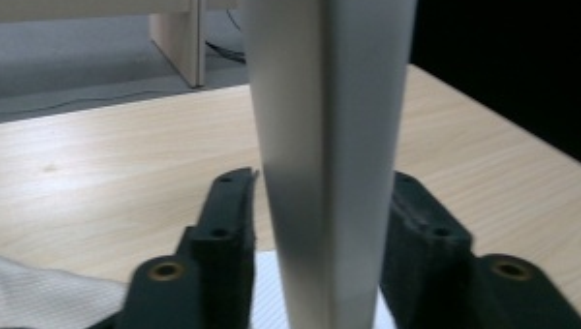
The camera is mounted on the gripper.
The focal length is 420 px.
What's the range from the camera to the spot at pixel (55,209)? ~31.0 centimeters.
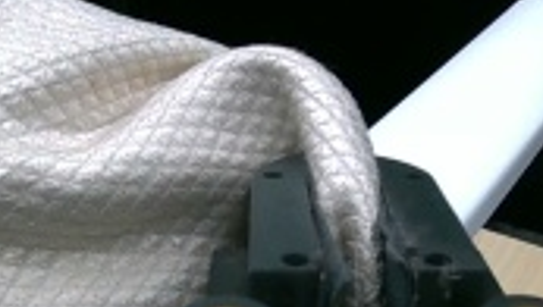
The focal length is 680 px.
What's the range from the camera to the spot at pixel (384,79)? ~137.2 centimeters.
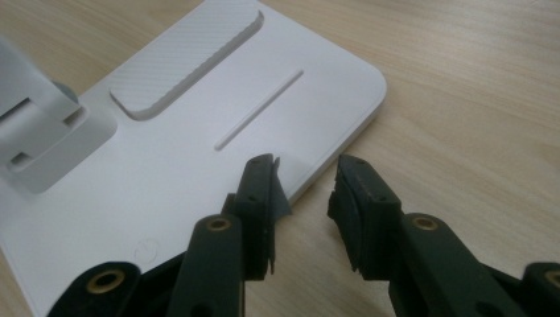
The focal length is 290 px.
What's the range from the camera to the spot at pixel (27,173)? ~12.0 centimeters.
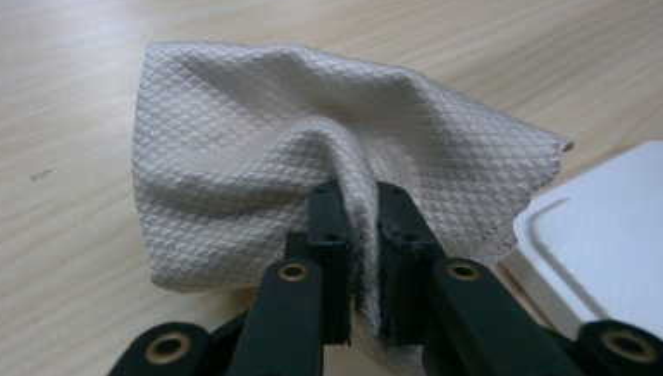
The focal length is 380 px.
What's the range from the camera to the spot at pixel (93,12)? ~24.8 centimeters.
